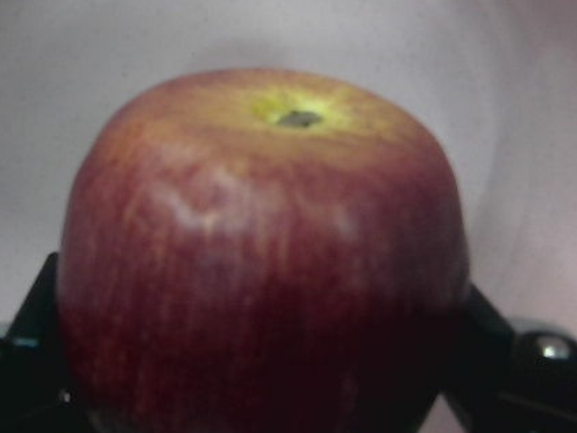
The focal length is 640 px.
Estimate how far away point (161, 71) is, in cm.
15.9
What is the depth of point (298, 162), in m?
0.103
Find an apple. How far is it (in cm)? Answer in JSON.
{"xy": [263, 285], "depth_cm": 9.4}
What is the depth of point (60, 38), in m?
0.157
